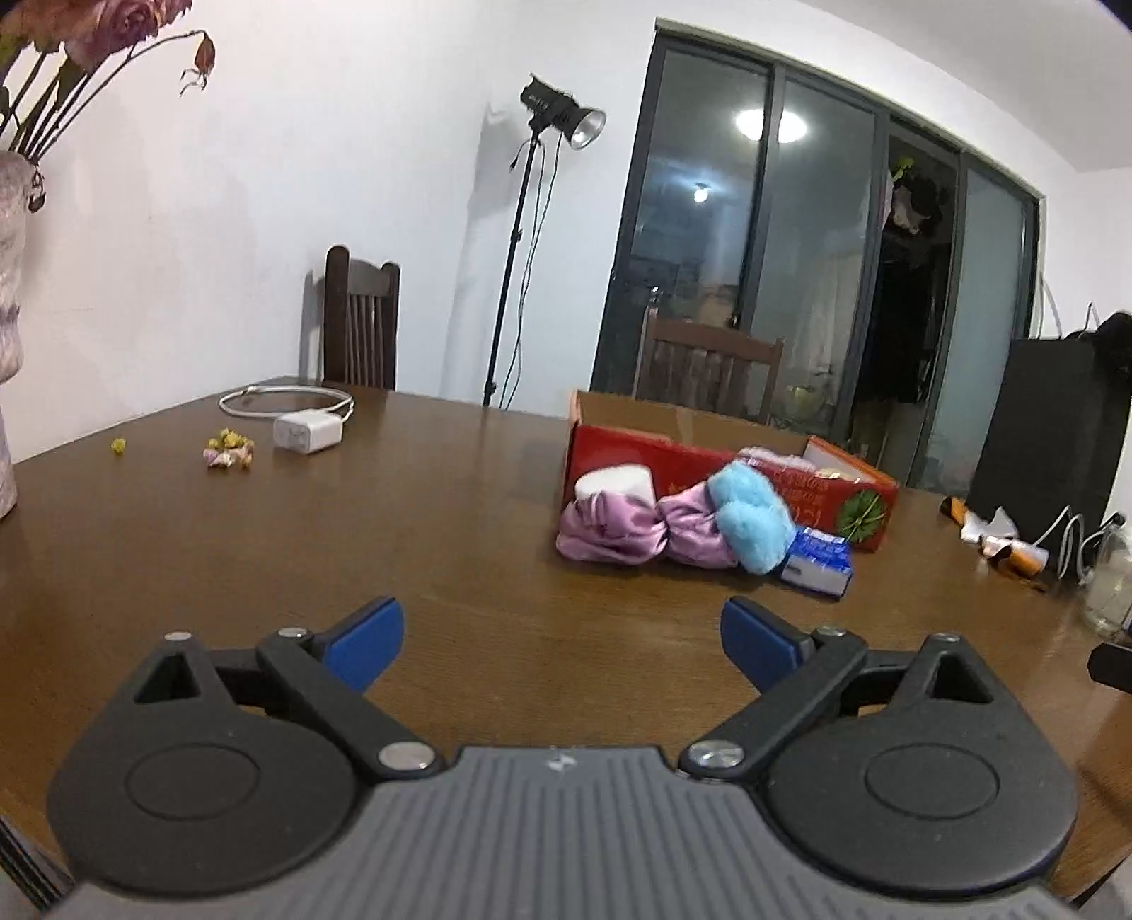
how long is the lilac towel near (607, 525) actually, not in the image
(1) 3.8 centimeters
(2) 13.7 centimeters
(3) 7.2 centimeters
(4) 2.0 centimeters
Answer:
3
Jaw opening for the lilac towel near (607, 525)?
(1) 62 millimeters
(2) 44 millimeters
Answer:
2
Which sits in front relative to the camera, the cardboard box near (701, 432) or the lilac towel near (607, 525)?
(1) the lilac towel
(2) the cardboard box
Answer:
1
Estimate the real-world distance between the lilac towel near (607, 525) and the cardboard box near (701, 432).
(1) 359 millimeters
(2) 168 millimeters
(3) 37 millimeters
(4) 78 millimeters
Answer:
1
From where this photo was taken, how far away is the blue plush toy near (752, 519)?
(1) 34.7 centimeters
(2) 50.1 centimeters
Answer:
1
